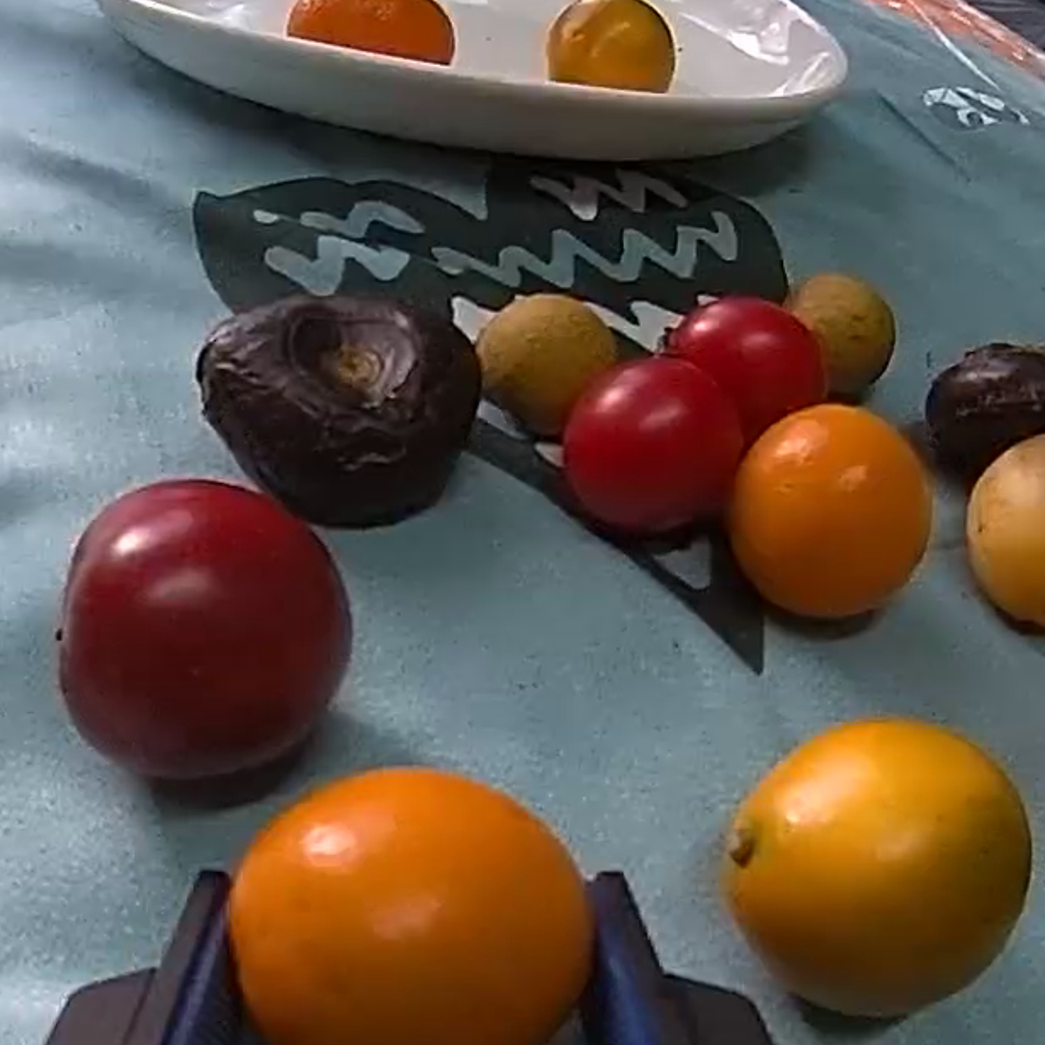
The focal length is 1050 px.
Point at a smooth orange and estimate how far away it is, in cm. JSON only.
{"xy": [408, 940], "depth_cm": 9.7}
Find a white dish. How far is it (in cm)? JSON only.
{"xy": [748, 65], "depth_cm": 32.3}
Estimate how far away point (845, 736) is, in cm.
12.0
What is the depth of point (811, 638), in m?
0.17
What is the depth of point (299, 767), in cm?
14.4
